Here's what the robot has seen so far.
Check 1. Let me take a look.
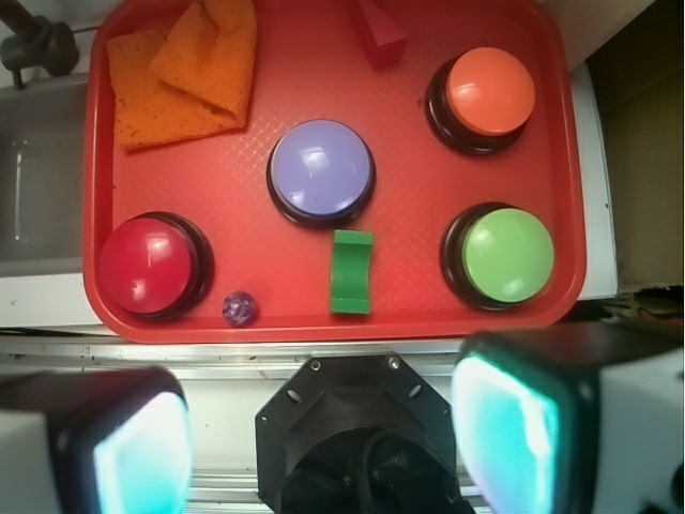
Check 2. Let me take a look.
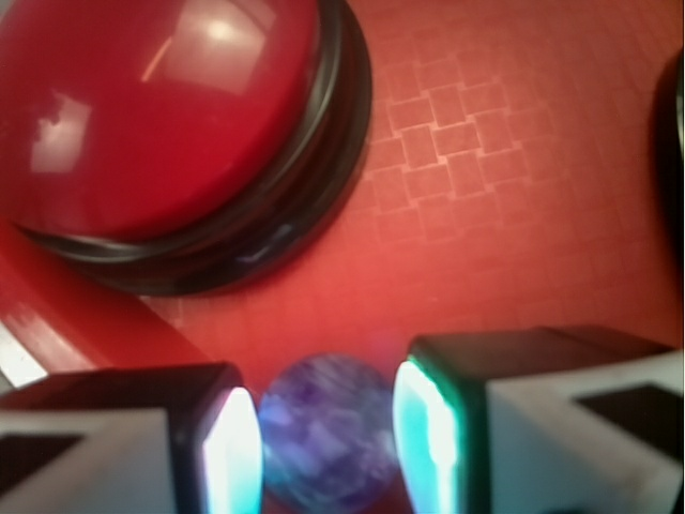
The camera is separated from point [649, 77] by 7.0 cm.
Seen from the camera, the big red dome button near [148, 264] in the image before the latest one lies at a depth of 24.8 cm.
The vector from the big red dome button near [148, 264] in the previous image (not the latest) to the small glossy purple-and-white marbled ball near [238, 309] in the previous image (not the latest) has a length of 7.1 cm.
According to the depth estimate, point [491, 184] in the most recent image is 7.2 cm from the camera.
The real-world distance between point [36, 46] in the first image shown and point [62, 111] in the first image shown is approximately 6.2 cm.
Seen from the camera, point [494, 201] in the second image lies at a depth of 7.1 cm.
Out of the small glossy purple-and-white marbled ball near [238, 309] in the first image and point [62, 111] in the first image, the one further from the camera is point [62, 111] in the first image.
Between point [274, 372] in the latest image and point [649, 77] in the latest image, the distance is 10.6 cm.
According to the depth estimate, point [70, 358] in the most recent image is 6.6 cm from the camera.
